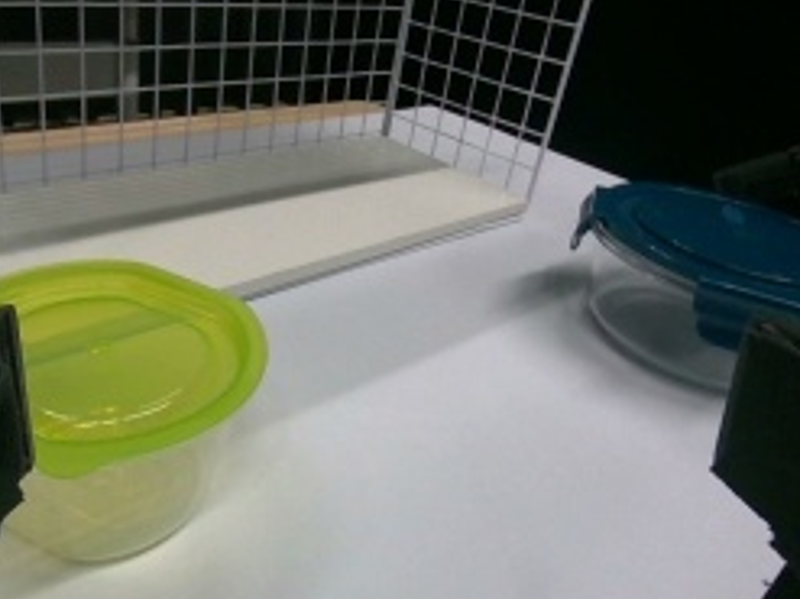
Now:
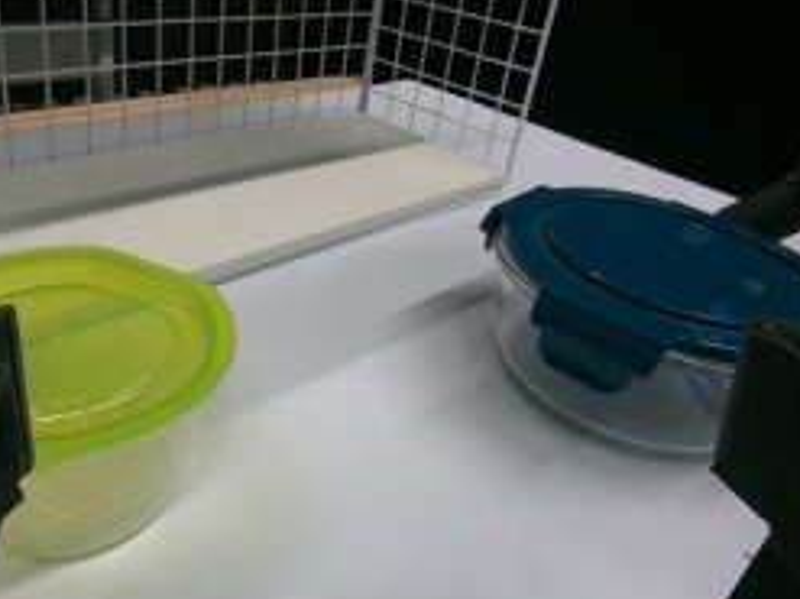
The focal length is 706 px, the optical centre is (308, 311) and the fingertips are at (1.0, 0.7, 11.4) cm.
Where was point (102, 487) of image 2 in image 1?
[133, 493]
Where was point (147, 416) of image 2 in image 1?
[180, 425]
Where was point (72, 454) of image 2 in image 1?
[104, 461]
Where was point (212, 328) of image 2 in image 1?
[243, 342]
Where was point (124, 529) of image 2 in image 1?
[154, 535]
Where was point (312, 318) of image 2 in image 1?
[337, 336]
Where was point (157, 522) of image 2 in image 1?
[186, 529]
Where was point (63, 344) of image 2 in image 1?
[101, 354]
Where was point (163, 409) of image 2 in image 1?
[196, 420]
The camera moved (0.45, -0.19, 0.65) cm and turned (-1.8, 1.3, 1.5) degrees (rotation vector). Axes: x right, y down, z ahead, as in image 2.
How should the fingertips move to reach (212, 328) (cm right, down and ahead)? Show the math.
Same point in image 1: (243, 342)
Lens distortion: small, but the shift is too small to rely on once the turn is undone
Estimated depth ≈ 22.3 cm
Right of the camera = (x - centre x) × depth / focal length = (212 - 308) × 22.3 / 706 = -3.0 cm
Down from the camera = (y - centre y) × depth / focal length = (328 - 311) × 22.3 / 706 = 0.5 cm
From the fingertips = (right, down, depth) - fingertips = (-3.0, 0.5, 22.3) - (1.0, 0.7, 11.4) = (-4.0, -0.2, 10.9) cm
Between the fingers? no
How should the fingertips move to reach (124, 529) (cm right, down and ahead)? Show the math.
Same point in image 1: (154, 535)
Lens distortion: small
Without the rotation = (154, 535) rotated by (1.8, -1.3, -1.5) degrees = (144, 516)
Shift in x = 144 - 124 = 20 px
Pixels from centre = 144 - 308 = -164 px
Depth = (focal length × move right - pixels from centre × move ahead) / shift = (706 × 0.45 - (-164) × 0.65) / 20 = (317.7 - (-106.6)) / 20 = 424.3 / 20 = 21.2 cm
Right of the camera = (x - centre x) × depth / focal length = (124 - 308) × 21.2 / 706 = -5.5 cm
Down from the camera = (y - centre y) × depth / focal length = (529 - 311) × 21.2 / 706 = 6.5 cm
From the fingertips = (right, down, depth) - fingertips = (-5.5, 6.5, 21.2) - (1.0, 0.7, 11.4) = (-6.5, 5.8, 9.8) cm
Between the fingers? no
